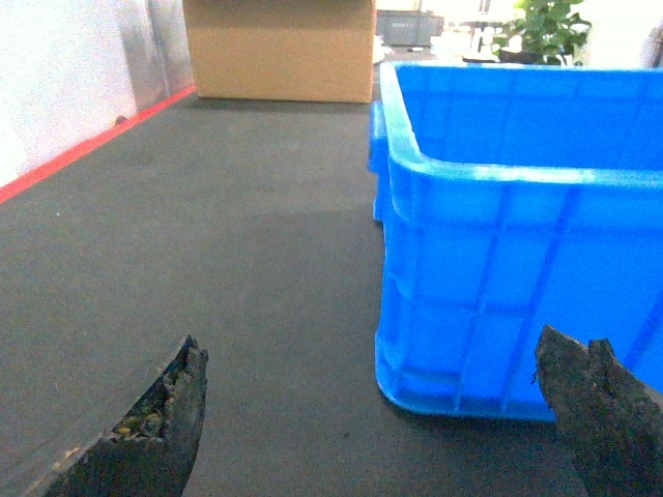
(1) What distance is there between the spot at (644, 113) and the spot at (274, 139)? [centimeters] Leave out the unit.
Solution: 58.1
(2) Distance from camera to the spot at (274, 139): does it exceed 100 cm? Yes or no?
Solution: no
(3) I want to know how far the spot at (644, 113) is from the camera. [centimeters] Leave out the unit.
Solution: 46.1
